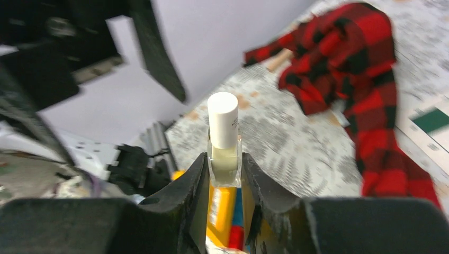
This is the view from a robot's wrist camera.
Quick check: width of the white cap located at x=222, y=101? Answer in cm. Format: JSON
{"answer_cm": 1.5}

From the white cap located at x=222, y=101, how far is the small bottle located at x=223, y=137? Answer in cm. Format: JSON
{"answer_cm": 2.1}

